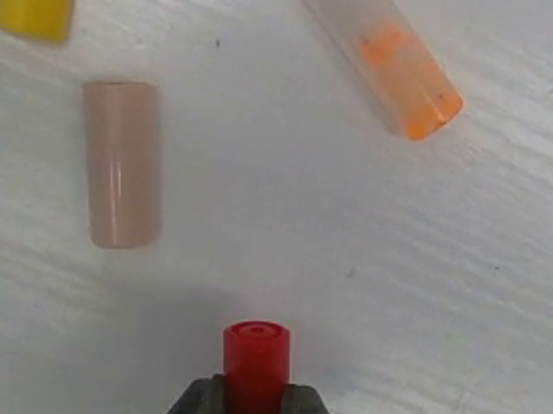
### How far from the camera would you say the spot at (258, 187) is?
about 6.2 in

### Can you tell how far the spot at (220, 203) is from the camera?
about 6.2 in

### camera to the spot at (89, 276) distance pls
about 6.3 in

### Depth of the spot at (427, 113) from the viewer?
about 6.0 in

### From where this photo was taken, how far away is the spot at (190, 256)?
about 6.3 in

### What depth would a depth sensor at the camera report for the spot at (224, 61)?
about 6.1 in

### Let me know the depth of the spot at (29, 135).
about 6.1 in

